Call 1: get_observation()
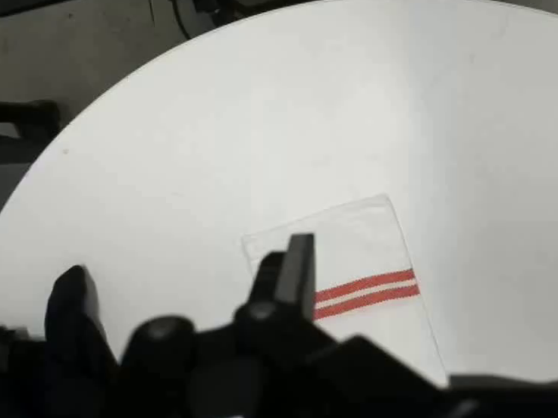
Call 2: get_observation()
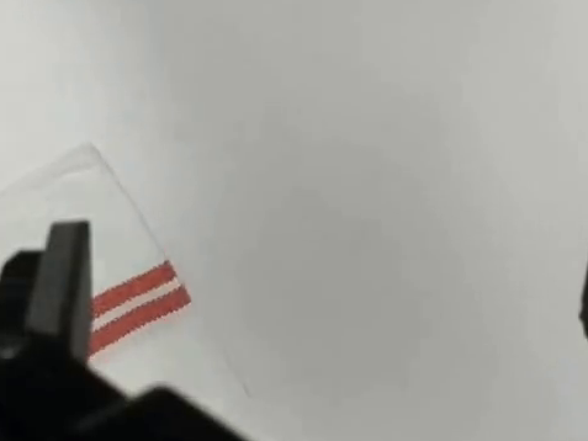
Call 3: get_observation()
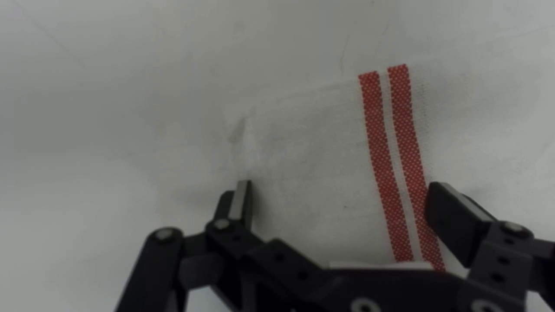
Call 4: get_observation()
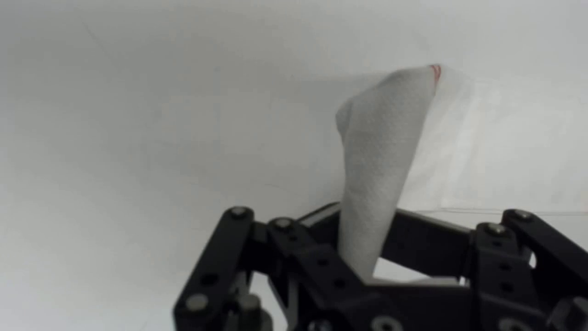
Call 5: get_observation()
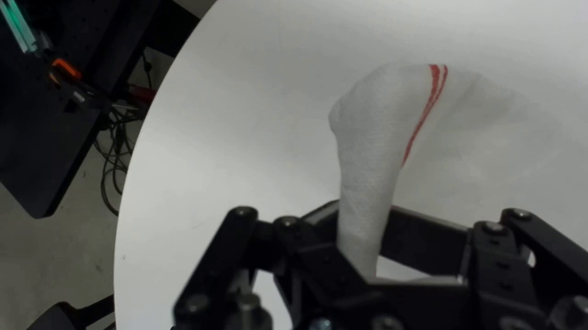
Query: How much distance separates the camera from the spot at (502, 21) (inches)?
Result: 11.2
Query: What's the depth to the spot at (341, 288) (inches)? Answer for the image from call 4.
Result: 3.3
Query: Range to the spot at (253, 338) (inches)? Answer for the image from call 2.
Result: 17.8
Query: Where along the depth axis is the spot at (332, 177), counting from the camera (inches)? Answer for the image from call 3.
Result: 6.5
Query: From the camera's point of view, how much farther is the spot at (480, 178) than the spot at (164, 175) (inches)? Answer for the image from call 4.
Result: 4.1
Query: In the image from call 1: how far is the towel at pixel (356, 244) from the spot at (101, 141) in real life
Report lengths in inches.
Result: 9.9
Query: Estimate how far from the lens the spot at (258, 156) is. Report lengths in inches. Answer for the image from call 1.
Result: 19.6
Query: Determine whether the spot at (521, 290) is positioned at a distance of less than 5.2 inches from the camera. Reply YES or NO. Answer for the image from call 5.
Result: YES
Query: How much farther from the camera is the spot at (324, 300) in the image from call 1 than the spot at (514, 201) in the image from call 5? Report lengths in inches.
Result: 8.6
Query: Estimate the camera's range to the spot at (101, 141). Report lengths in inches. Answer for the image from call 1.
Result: 21.2
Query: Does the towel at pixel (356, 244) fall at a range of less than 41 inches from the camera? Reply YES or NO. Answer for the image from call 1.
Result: YES
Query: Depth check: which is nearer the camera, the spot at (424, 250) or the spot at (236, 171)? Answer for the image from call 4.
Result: spot at (424, 250)
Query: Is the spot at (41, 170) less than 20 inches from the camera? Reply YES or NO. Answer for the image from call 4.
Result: YES
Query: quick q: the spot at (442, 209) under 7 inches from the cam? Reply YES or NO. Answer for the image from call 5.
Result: NO
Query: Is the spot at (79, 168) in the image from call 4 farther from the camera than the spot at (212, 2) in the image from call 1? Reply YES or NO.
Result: NO
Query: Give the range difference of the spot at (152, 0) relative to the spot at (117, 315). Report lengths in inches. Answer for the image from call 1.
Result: 26.8
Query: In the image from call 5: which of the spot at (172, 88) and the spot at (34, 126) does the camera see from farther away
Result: spot at (34, 126)
